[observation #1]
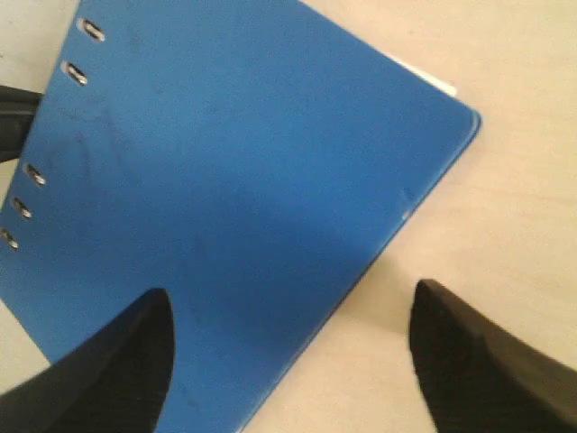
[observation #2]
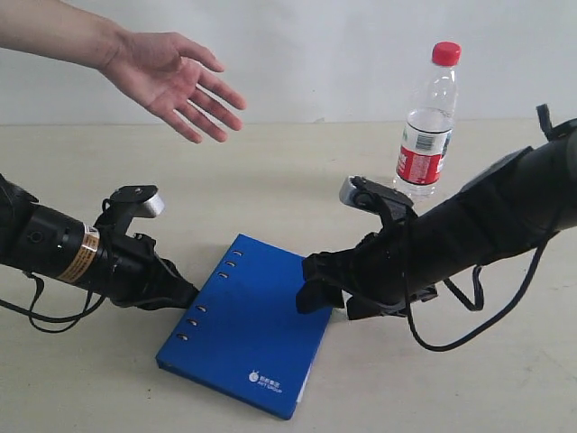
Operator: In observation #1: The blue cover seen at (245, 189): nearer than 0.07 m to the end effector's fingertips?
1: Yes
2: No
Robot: 1
